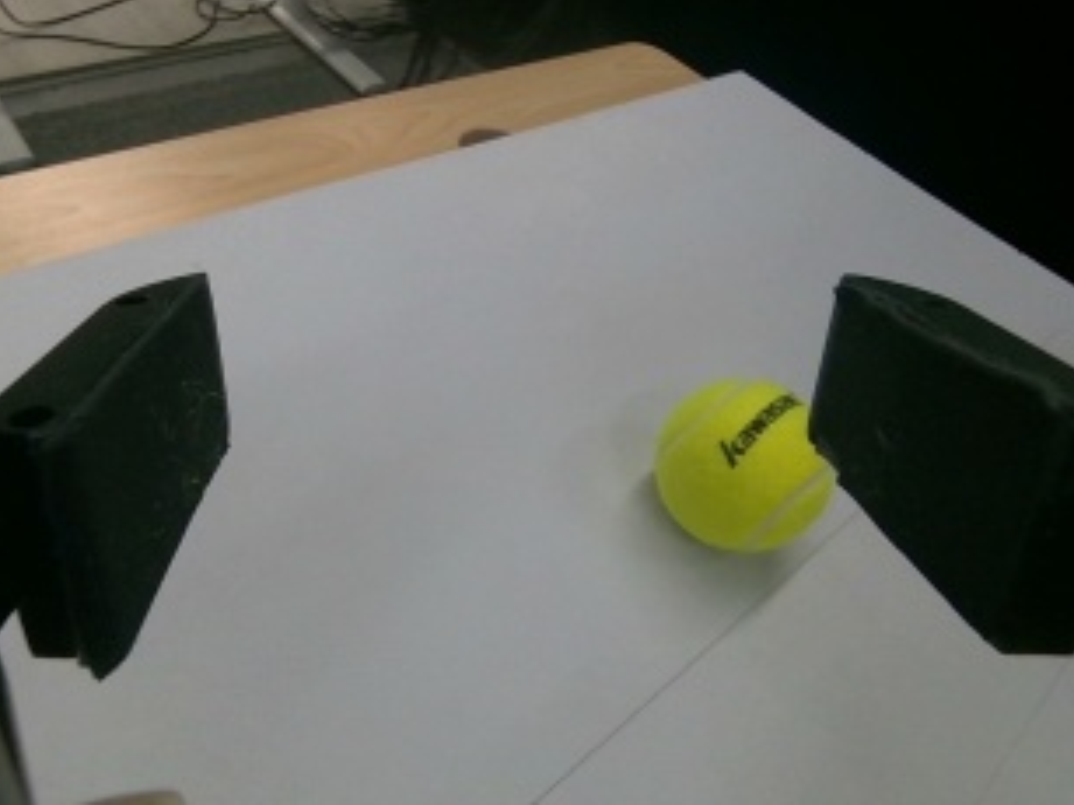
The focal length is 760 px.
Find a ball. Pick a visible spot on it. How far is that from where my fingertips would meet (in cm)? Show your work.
Where the fingertips would meet: pixel (505, 352), depth ≈ 10.8 cm
Ball: pixel (743, 460), depth ≈ 26.5 cm
Ahead = object depth − fingertip depth = 26.5 − 10.8 = 15.7 cm
Right of the fingertips ≈ 9.0 cm
Down from the fingertips ≈ 3.1 cm
Distance = √(ahead² + right² + down²) = √(15.7² + 9.0² + 3.1²) = 18.4 cm
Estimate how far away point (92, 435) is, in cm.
7.1
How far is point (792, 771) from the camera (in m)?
0.255
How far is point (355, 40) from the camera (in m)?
2.043
